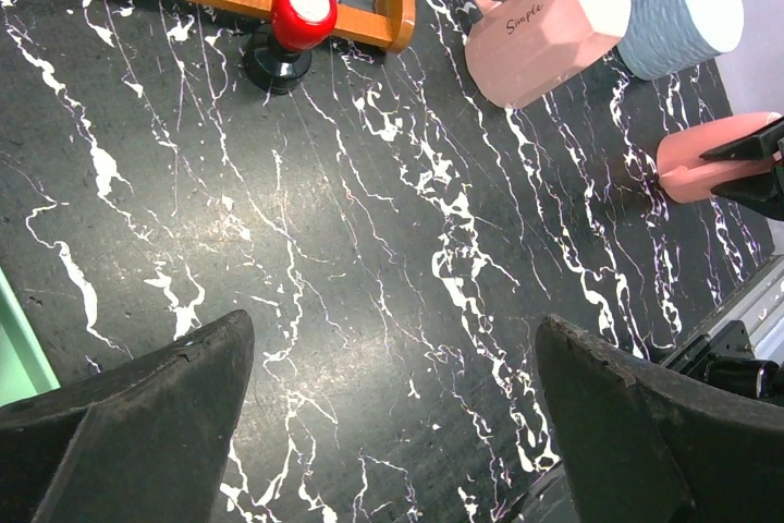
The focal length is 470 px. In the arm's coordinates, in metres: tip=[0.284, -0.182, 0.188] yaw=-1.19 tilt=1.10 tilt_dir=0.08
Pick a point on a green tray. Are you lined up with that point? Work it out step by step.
Green tray: at (20, 378)
Spot straight below the gripper: (258, 326)
Error right in the picture ≈ -0.118 m
Error up in the picture ≈ -0.027 m
Picture right, in the arm's axes = (cos(yaw), sin(yaw)) = (cos(-1.19), sin(-1.19)) = (0.372, -0.928)
Picture up, in the arm's axes = (-sin(yaw), cos(yaw)) = (0.928, 0.372)
Move = error right × picture right + error up × picture up = -0.118 × (0.372, -0.928) + (-0.027) × (0.928, 0.372) = (-0.069, 0.099) m
New position = tip + move = (0.284, -0.182) + (-0.069, 0.099) = (0.215, -0.083) m
Length of the move = √((-0.069)² + 0.099²) = 0.121 m
Lined up (within 0.02 m)? 0.121 ≥ 0.02, so no
